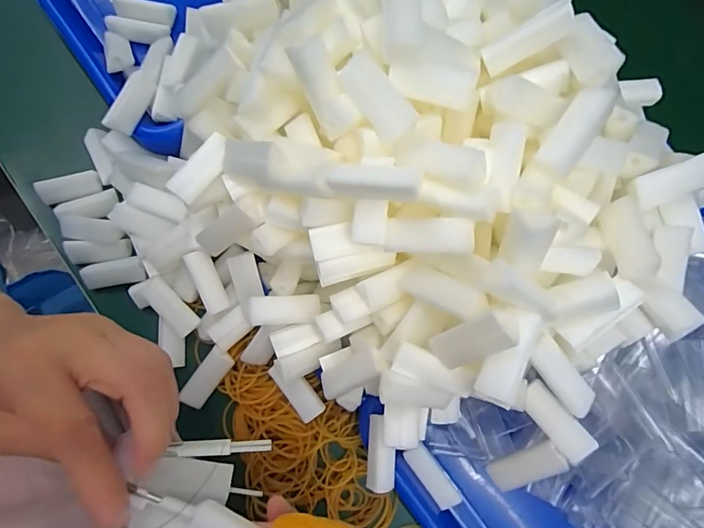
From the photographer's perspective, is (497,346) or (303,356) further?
(303,356)

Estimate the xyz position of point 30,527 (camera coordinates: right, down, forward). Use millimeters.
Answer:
(-170, 139, 231)

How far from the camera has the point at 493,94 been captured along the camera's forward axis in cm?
24.9

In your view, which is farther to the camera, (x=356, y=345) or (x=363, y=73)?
(x=356, y=345)

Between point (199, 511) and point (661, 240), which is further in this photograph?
point (661, 240)

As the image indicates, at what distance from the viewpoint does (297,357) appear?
0.29 meters

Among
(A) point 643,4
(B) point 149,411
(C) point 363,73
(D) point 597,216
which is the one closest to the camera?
(B) point 149,411

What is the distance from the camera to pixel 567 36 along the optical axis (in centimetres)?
23.8

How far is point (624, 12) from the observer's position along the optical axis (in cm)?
121.4

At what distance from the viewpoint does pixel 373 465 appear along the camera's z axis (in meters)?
0.28

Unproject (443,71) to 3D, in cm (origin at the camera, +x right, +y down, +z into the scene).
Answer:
(4.7, -10.0, 23.5)

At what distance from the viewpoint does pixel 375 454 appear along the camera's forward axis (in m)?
0.29

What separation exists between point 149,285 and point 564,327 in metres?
0.28

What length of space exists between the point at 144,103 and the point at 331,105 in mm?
174

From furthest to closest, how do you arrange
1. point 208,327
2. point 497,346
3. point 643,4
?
1. point 643,4
2. point 208,327
3. point 497,346

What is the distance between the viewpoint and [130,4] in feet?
1.18

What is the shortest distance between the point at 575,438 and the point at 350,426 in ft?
0.47

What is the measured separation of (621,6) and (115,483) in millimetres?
1511

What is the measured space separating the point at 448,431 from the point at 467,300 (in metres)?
0.14

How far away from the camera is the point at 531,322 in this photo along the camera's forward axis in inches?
8.58

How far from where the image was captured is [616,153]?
25.2 cm

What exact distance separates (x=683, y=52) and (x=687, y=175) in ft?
4.19

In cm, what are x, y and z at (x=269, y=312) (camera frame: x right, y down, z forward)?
(-5.2, 3.0, 27.9)
